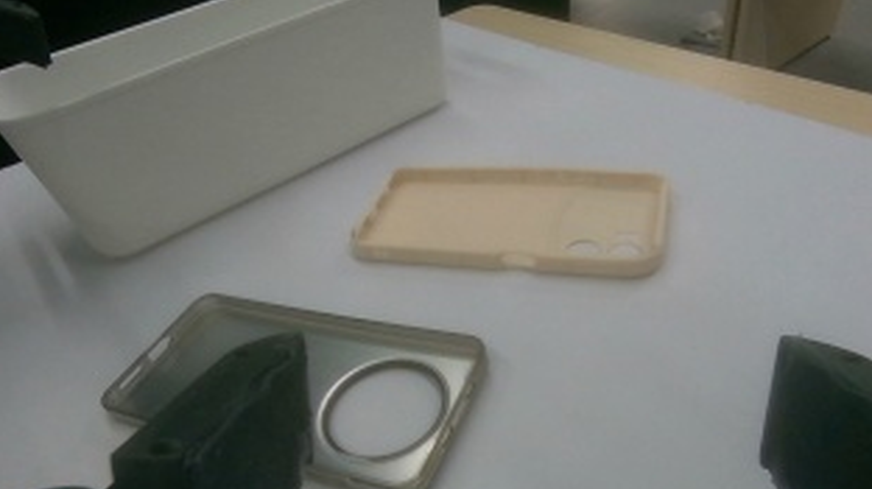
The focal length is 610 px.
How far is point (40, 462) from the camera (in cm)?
26.4
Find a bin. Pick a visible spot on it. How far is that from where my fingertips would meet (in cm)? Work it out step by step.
Where the fingertips would meet: pixel (530, 359), depth: about 11.2 cm
Bin: pixel (227, 107), depth: about 35.3 cm
Ahead = object depth - fingertip depth = 35.3 - 11.2 = 24.1 cm
Right of the fingertips: about -15.8 cm
Down from the fingertips: about -13.3 cm
Straight-line distance = sqrt(ahead^2 + right^2 + down^2) = sqrt(24.1^2 + (-15.8)^2 + (-13.3)^2) = 31.7 cm
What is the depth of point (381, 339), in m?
0.289
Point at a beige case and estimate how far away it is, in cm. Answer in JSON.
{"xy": [515, 222], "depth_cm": 34.0}
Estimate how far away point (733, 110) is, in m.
0.399
